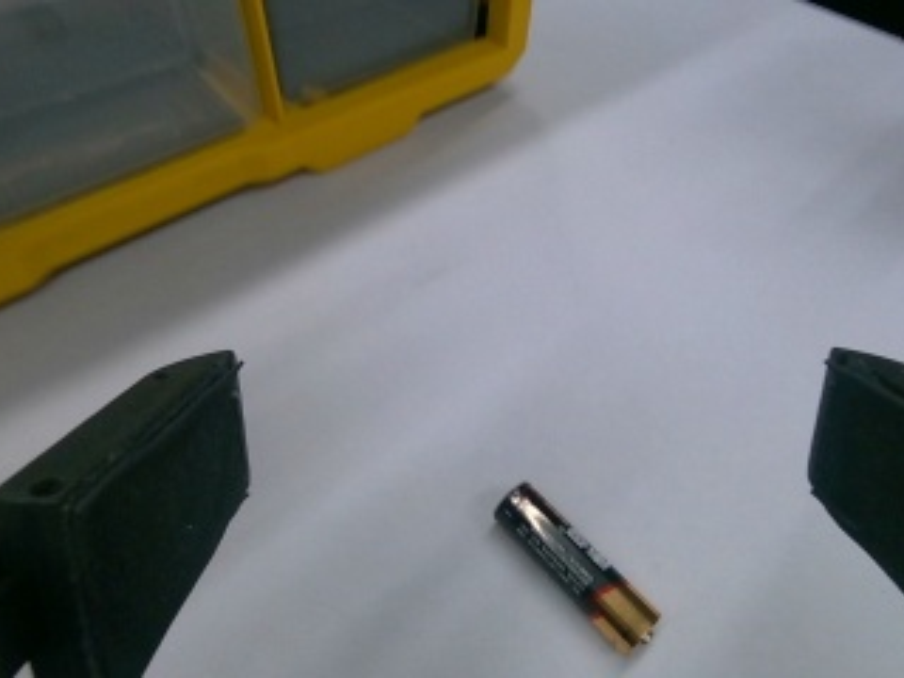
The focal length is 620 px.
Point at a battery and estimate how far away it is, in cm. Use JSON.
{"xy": [622, 614], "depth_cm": 15.3}
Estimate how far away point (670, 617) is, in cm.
16.5
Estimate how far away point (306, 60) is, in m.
0.245
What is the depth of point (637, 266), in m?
0.245
